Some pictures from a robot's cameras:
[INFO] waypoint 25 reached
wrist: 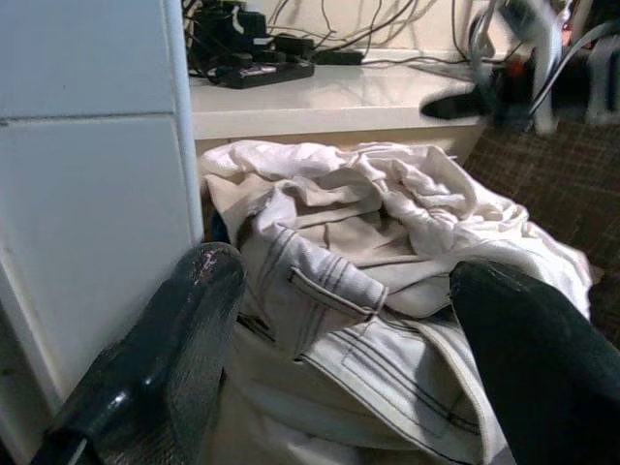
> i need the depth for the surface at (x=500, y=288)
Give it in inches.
about 3 inches
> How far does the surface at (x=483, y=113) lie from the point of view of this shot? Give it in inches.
about 13 inches
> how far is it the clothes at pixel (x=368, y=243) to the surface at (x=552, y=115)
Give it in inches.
about 7 inches
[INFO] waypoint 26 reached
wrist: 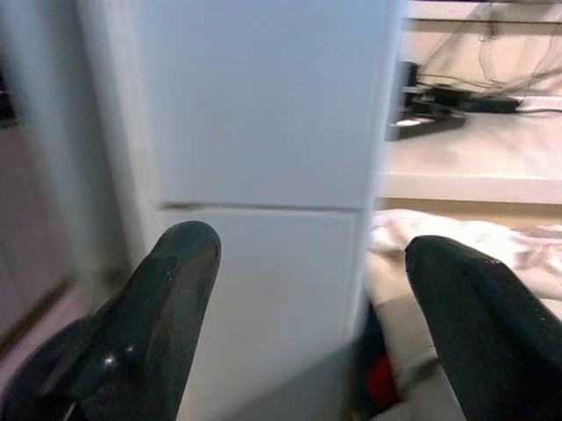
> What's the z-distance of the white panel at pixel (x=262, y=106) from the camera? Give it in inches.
about 8 inches
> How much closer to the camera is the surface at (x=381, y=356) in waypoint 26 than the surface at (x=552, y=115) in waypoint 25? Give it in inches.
2 inches
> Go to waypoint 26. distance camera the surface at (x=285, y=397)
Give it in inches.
about 12 inches
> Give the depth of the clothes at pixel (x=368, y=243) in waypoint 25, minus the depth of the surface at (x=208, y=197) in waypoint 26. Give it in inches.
5 inches
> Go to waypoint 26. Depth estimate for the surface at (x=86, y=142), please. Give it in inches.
about 7 inches
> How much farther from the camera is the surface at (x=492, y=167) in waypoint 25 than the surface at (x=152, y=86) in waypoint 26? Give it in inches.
18 inches
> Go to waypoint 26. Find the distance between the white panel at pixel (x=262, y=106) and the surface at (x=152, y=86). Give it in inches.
about 2 inches
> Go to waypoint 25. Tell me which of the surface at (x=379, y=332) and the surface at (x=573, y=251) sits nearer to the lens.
the surface at (x=379, y=332)
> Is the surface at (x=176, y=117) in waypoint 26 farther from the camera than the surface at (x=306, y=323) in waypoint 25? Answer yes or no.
no
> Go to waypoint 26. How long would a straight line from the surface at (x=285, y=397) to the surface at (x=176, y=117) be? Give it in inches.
about 10 inches
